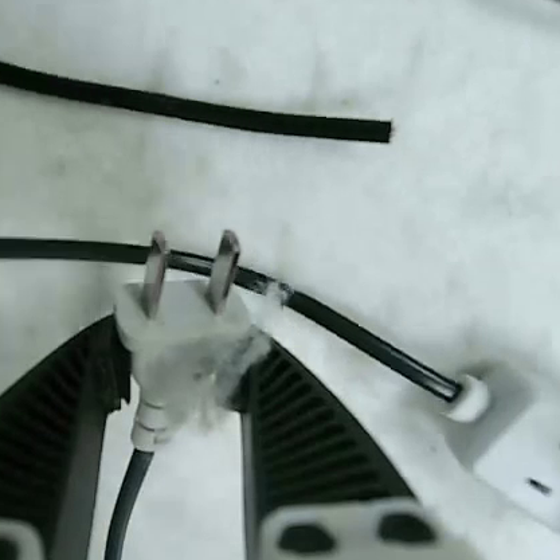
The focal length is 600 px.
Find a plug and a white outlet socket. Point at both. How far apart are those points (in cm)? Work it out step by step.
Plug: pixel (188, 332), depth ≈ 11.8 cm
White outlet socket: pixel (540, 446), depth ≈ 14.4 cm
Gap in the image plane ≈ 8.8 cm
Depth gap = 14.4 - 11.8 = 2.6 cm
Total distance = √(gap in the image plane² + depth gap²) = √(8.8² + 2.6²) = 9.2 cm
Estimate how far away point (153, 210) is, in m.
0.145
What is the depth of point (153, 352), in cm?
11.8
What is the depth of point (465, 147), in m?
0.137
